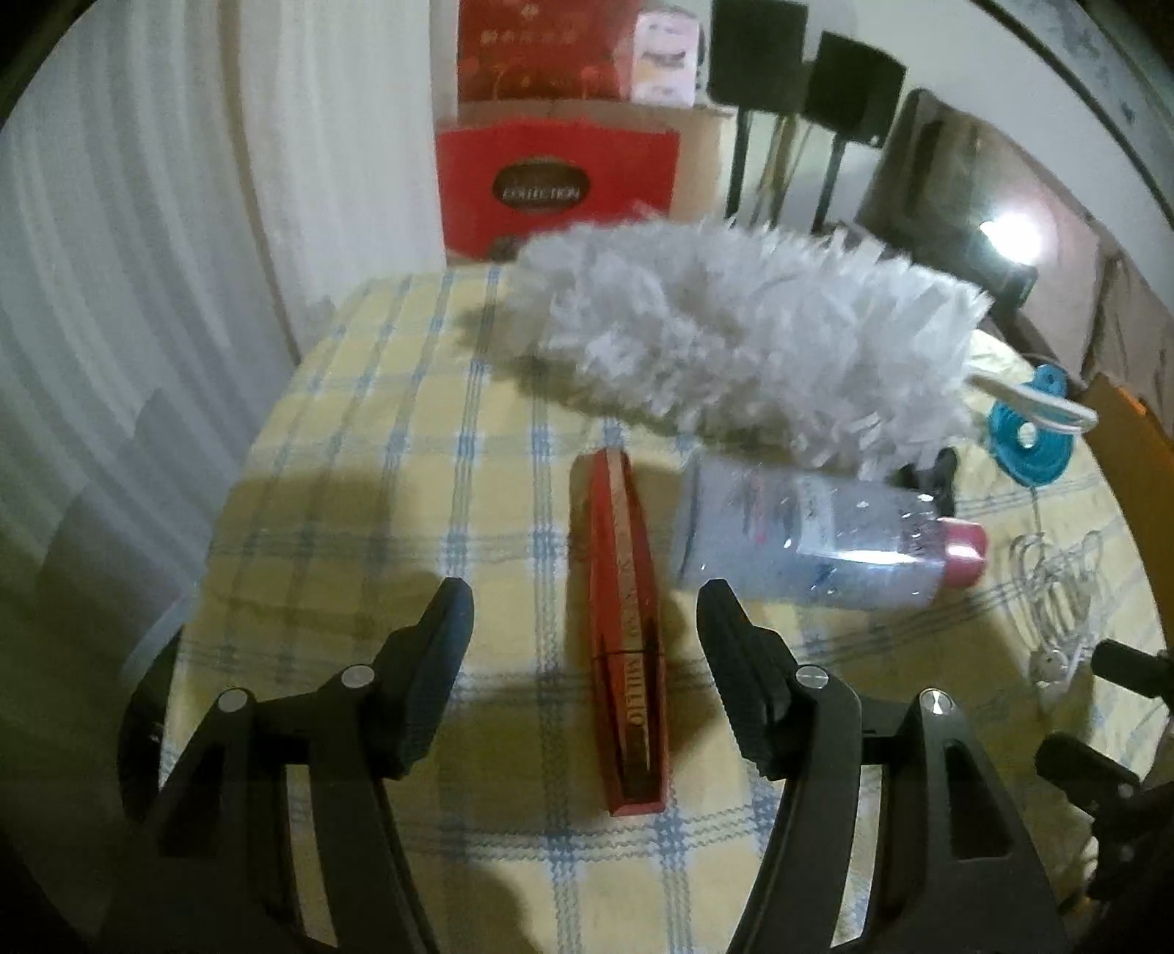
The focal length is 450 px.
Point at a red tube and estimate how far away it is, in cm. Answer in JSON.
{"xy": [624, 646], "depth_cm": 11.3}
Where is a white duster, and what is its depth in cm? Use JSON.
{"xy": [734, 331], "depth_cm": 14.3}
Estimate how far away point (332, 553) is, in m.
0.141
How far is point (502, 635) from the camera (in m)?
0.128
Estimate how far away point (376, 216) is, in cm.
32.5
